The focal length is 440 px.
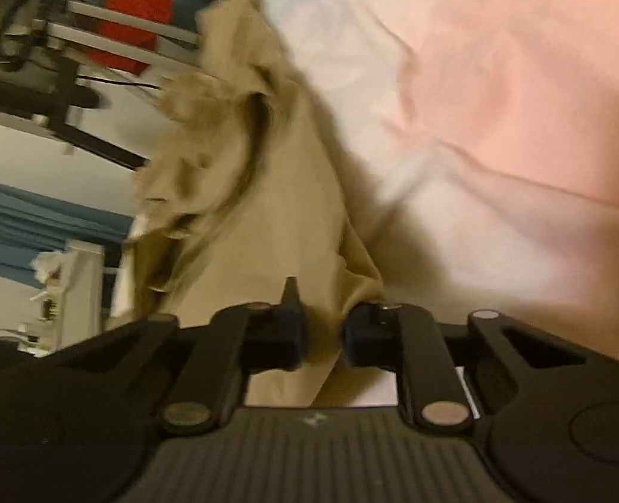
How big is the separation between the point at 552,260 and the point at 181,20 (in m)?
1.331

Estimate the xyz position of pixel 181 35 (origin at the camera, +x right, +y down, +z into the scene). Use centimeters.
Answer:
(-33.6, -54.6, 100.8)

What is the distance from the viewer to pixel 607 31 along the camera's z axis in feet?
0.308

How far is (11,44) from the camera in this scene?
2.448 ft

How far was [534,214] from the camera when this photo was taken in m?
0.115

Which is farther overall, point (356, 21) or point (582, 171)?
point (356, 21)

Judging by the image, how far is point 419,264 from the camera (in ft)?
0.502

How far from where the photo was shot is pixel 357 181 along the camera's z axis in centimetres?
18.2

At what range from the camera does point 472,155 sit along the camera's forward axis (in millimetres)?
138

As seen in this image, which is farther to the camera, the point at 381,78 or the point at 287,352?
the point at 381,78

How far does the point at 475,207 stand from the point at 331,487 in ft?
0.350

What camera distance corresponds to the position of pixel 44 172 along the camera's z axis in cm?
162.2

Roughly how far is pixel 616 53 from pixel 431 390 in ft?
0.338

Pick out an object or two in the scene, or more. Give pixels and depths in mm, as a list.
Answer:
- white desk [72,289]: 1534 mm

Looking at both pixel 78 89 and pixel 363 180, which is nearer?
pixel 363 180

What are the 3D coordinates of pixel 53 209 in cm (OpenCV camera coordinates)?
(-110.0, -14.4, 167.7)

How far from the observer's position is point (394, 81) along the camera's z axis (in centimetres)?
17.8

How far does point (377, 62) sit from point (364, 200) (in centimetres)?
6.9
